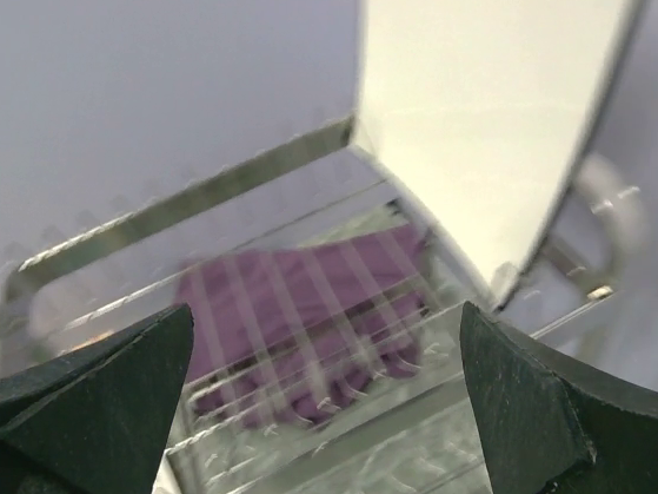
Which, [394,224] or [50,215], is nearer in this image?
[50,215]

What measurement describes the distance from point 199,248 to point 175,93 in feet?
0.839

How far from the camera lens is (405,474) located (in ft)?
1.795

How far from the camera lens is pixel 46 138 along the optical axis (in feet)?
1.842

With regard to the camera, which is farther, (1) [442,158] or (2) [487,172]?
(1) [442,158]

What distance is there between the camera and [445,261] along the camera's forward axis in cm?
71.7

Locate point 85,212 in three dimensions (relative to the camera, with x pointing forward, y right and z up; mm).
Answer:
(638, -333, 46)

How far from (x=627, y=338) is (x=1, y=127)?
70.4cm

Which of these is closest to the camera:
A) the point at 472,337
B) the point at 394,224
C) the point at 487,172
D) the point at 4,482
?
the point at 4,482

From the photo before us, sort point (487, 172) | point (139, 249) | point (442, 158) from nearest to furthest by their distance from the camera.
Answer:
point (487, 172), point (442, 158), point (139, 249)

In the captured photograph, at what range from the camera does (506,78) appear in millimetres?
221

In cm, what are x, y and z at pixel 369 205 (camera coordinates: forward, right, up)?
(84.3, 7.3, 7.4)

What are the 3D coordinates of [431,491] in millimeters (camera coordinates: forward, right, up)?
(529, 120, -285)

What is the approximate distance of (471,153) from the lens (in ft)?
0.870

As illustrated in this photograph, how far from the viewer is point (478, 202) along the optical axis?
0.269 meters

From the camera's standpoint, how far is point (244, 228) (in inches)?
30.11

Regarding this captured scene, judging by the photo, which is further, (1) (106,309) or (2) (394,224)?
(2) (394,224)

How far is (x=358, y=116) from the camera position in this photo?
1.297 ft

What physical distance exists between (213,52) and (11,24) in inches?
8.08

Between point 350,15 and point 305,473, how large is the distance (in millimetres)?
564

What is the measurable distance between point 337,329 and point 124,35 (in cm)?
44.6

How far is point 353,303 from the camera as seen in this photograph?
2.248 feet

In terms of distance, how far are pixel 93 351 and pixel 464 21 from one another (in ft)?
0.761
